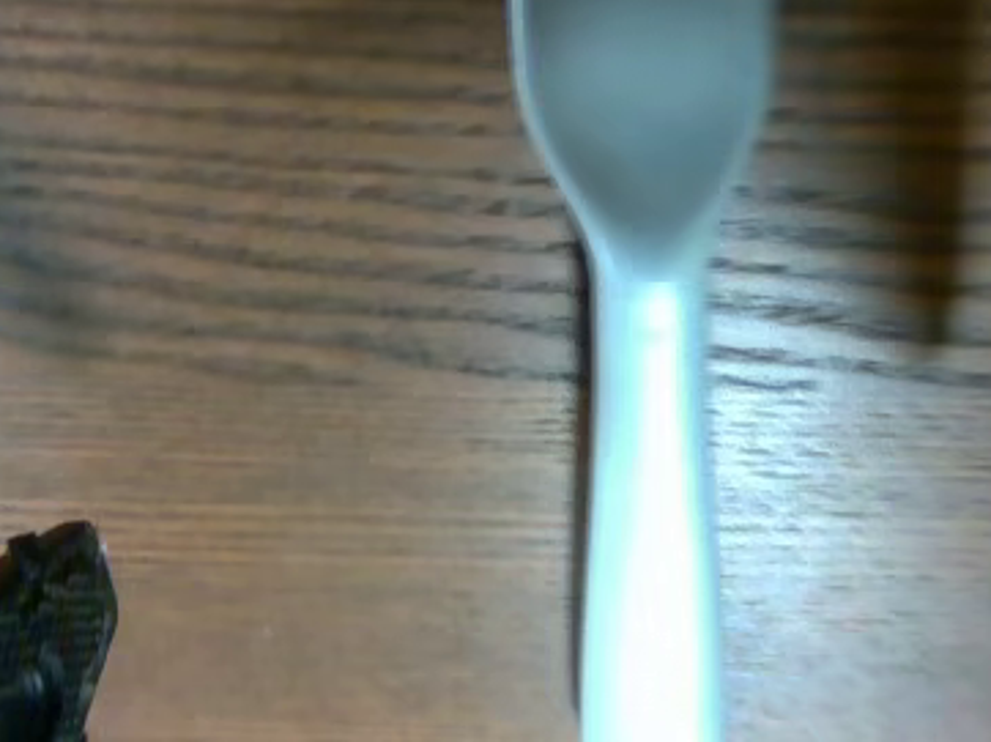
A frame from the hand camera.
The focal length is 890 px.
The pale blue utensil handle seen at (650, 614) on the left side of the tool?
nope
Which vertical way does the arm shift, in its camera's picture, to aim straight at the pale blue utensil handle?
In the wrist camera image, pointing straight at the pale blue utensil handle requires the gripper to move down.
